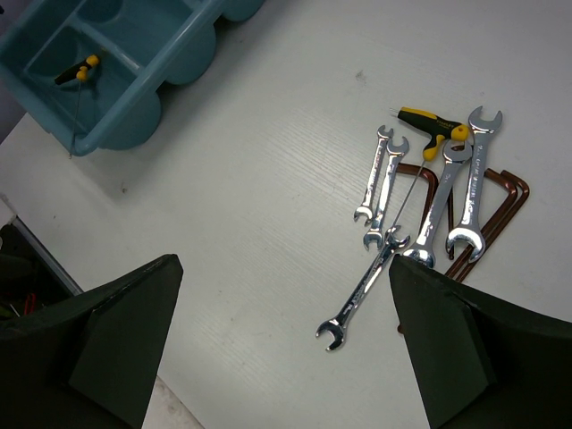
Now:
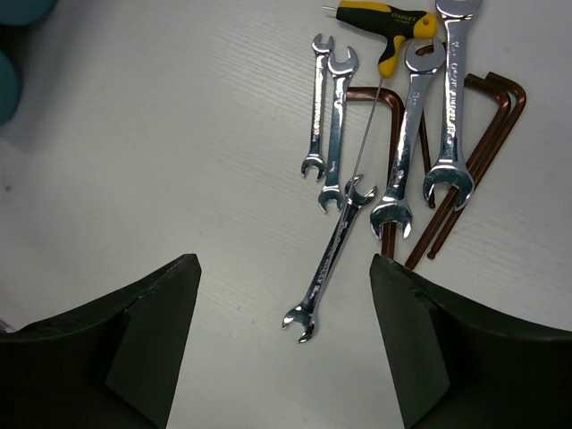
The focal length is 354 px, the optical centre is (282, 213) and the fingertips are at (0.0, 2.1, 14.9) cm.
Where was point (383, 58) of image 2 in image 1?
[427, 147]
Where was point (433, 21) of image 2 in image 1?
[466, 130]
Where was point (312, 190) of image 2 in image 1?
[359, 232]
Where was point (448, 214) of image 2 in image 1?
[463, 266]
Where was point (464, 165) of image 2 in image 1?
[479, 230]
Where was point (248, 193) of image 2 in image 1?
[309, 226]
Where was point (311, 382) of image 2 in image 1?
[332, 388]
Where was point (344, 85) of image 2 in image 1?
[396, 161]
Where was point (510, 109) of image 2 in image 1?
[517, 197]
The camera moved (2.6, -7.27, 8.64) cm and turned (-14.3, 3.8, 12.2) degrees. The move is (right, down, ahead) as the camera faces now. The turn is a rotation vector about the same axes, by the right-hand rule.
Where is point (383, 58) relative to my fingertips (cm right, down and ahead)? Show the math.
Match in image 1: (427, 147)
Lens distortion: small
Without the rotation = (427, 147) rotated by (14.3, -3.8, -12.2) degrees = (384, 23)
Shift in y = 23 - 58 = -35 px
Pixels from centre = 23 - 213 = -190 px
Depth = (focal length × move down - pixels from centre × move ahead) / shift = (354 × (-7.27) - (-190) × 8.64) / (-35) = (-2573.58 - (-1641.6)) / (-35) = -931.98 / (-35) = 26.6 cm
Right of the camera ≈ 7.7 cm
Down from the camera ≈ -11.8 cm
Offset = (right, down, depth) - fingertips = (7.7, -11.8, 26.6) - (0.0, 2.1, 14.9) = (7.7, -13.9, 11.7) cm
Between the fingers? no
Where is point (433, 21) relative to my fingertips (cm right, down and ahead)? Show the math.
Match in image 1: (466, 130)
Lens distortion: small
Without the rotation = (466, 130) rotated by (14.3, -3.8, -12.2) degrees = (423, -5)
Shift in y = -5 - 21 = -26 px
Pixels from centre = -5 - 213 = -218 px
Depth = (focal length × move down - pixels from centre × move ahead) / shift = (354 × (-7.27) - (-218) × 8.64) / (-26) = (-2573.58 - (-1883.52)) / (-26) = -690.06 / (-26) = 26.5 cm
Right of the camera ≈ 11.5 cm
Down from the camera ≈ -14.5 cm
Offset = (right, down, depth) - fingertips = (11.5, -14.5, 26.5) - (0.0, 2.1, 14.9) = (11.5, -16.6, 11.6) cm
Between the fingers? no
